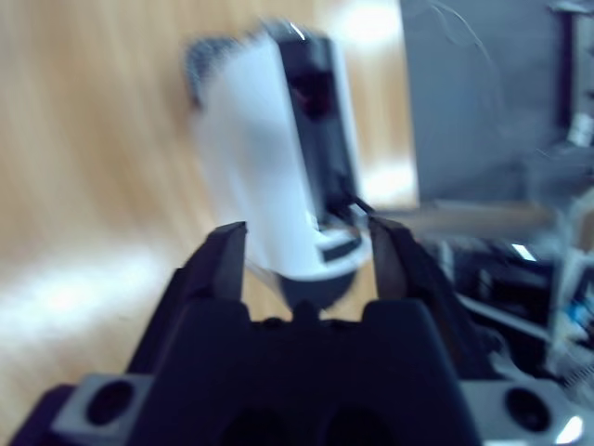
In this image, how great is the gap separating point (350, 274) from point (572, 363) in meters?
2.18

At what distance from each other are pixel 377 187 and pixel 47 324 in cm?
53.7

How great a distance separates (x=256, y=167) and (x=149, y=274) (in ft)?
0.79

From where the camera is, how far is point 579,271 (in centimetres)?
135.8

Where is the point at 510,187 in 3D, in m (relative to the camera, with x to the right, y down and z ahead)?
(1.744, -0.416, 2.329)

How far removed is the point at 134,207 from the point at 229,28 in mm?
264

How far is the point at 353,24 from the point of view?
17.66 inches

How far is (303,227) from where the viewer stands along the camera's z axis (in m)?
0.23

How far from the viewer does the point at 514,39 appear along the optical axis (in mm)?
1985

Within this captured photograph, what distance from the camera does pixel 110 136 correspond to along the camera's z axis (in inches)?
12.49

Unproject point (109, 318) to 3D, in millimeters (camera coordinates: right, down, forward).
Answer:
(-249, 104, 348)

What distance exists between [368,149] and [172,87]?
0.33 m

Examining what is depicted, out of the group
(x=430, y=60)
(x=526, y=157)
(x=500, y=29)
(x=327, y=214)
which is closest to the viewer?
(x=327, y=214)

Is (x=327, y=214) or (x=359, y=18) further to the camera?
(x=359, y=18)

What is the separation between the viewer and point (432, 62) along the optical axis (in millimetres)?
1600

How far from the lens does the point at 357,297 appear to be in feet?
1.88

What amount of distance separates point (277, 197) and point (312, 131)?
0.06 meters

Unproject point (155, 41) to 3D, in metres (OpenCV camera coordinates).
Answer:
(-0.177, -0.231, 0.323)

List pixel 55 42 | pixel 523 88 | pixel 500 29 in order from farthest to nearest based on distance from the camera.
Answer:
1. pixel 523 88
2. pixel 500 29
3. pixel 55 42

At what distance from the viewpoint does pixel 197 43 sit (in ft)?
1.11

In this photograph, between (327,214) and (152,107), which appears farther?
(152,107)

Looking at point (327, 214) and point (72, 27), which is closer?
point (327, 214)

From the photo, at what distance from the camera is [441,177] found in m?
1.83
